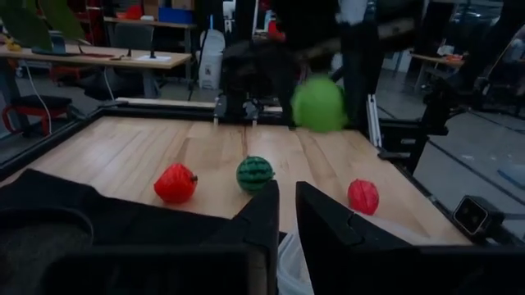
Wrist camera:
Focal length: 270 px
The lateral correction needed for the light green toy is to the right.
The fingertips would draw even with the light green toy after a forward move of 5 in.
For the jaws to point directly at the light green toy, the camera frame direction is up.
